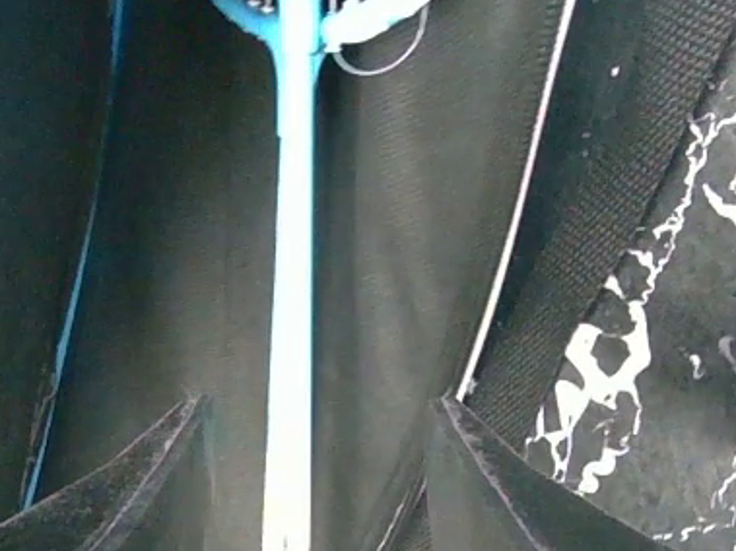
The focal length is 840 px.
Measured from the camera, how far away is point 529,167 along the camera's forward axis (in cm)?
19.6

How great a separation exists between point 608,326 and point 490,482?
11.1 cm

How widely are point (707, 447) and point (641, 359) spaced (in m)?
0.024

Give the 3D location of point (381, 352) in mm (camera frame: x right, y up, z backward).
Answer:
(4, -22, -241)

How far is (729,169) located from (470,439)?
9.9cm

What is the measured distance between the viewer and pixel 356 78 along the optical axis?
22.3 centimetres

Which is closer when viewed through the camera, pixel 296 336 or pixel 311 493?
pixel 296 336

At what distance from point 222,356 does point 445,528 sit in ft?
0.603

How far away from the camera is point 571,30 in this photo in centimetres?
19.9

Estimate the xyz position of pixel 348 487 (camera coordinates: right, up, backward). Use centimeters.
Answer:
(-0.6, -6.6, -25.9)

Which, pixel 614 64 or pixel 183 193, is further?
pixel 183 193

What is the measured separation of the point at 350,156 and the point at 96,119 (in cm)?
10.7

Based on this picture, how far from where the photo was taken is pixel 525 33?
0.619ft

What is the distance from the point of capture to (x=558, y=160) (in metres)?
0.206

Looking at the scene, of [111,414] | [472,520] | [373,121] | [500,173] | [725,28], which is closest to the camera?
[472,520]

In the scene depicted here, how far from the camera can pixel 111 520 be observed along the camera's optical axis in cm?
8.7

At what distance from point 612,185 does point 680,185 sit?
15mm

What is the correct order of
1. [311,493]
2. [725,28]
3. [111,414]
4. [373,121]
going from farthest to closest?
[111,414] > [311,493] > [373,121] > [725,28]

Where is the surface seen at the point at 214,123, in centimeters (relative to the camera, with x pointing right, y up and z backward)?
(-5.0, 4.9, -27.2)

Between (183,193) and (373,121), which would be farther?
(183,193)

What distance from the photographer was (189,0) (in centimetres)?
26.3

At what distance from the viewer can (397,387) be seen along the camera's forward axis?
0.791 feet

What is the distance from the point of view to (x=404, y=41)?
0.700 ft
